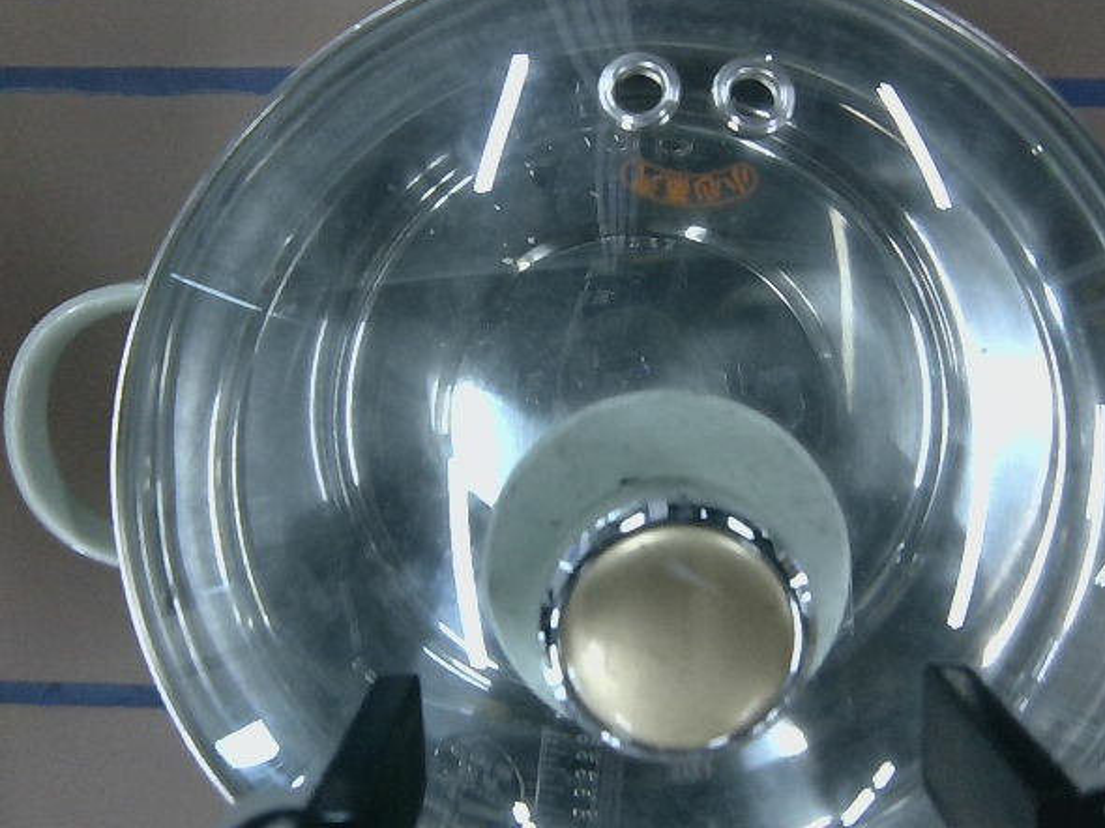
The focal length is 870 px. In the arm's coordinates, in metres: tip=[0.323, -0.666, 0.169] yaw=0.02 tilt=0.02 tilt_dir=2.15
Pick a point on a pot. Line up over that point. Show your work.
Pot: pixel (688, 476)
Where the gripper would land: (667, 692)
Offset right in the picture ~ 0.004 m
Offset up in the picture ~ 0.042 m
Picture right, in the arm's axes = (cos(yaw), sin(yaw)) = (cos(0.02), sin(0.02)) = (1.000, 0.020)
Picture up, in the arm's axes = (-sin(yaw), cos(yaw)) = (-0.020, 1.000)
Move = offset right * picture right + offset up * picture up = 0.004 * (1.000, 0.020) + 0.042 * (-0.020, 1.000) = (0.003, 0.042) m
Goal = tip + move = (0.323, -0.666) + (0.003, 0.042) = (0.326, -0.624) m
Length of the move = sqrt(0.003**2 + 0.042**2) = 0.042 m
Lined up to begin with (within 0.02 m)? 0.042 >= 0.02, so no
